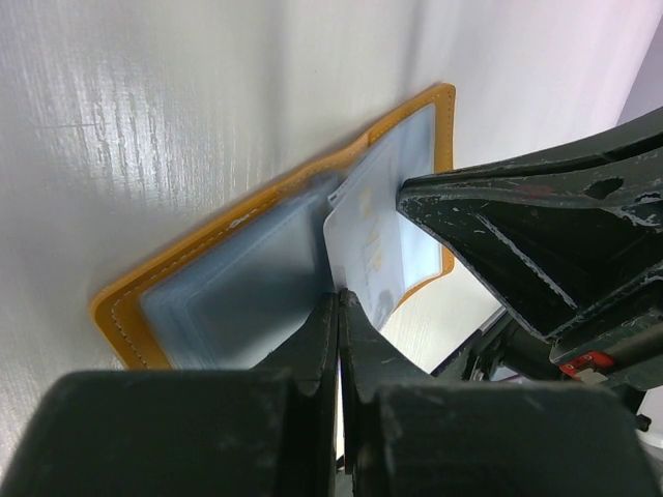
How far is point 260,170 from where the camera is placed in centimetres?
11.6

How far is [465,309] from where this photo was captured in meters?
0.336

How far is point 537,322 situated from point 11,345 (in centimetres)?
16.1

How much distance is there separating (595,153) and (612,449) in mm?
124

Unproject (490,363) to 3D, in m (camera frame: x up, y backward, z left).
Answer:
(-0.126, -0.442, -0.169)

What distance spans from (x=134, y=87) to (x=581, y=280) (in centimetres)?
14.8

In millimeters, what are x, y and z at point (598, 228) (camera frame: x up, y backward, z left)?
(7, -129, -84)

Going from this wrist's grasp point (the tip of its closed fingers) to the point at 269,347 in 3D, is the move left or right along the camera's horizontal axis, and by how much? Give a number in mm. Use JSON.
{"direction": "left", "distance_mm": 24}

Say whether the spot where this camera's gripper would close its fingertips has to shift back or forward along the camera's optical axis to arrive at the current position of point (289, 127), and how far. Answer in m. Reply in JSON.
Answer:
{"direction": "back", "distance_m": 0.031}

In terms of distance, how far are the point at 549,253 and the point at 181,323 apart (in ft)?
0.412

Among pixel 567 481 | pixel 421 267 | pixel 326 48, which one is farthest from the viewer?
pixel 421 267

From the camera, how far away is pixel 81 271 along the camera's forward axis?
8.8cm

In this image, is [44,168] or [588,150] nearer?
[44,168]

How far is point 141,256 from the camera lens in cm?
9.8

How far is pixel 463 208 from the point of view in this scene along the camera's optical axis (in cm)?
15.5

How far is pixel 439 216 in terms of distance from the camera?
16.4 centimetres

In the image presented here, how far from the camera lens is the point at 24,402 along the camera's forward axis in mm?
90

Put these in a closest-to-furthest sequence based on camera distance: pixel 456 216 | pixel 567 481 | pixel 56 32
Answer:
pixel 567 481, pixel 56 32, pixel 456 216

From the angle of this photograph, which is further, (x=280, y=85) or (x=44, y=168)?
(x=280, y=85)

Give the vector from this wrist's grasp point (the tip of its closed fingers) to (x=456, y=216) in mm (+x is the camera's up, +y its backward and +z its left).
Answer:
(32, -10, -46)

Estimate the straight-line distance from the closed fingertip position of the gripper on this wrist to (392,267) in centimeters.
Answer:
4.5

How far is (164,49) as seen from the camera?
0.084m

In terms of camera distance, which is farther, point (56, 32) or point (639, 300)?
point (639, 300)

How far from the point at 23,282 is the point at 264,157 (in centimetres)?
6.4

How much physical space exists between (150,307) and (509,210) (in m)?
0.120

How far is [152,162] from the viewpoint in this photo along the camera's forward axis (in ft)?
0.299

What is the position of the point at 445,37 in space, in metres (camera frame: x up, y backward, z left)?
(0.084, -0.159, -0.043)
